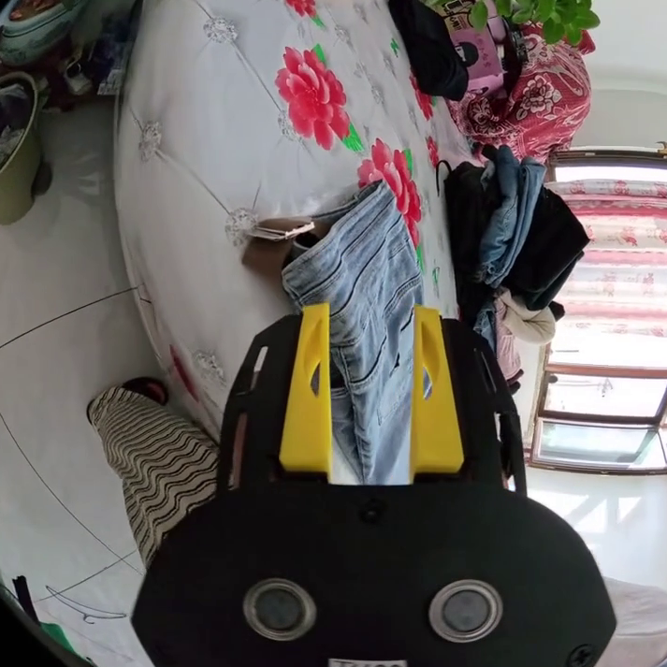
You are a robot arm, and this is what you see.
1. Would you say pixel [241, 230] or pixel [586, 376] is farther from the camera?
Pixel [586, 376] is further away.
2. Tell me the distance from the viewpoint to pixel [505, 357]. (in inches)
Pixel [505, 357] sits about 37.7 inches away.
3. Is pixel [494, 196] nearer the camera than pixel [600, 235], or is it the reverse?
Pixel [494, 196].
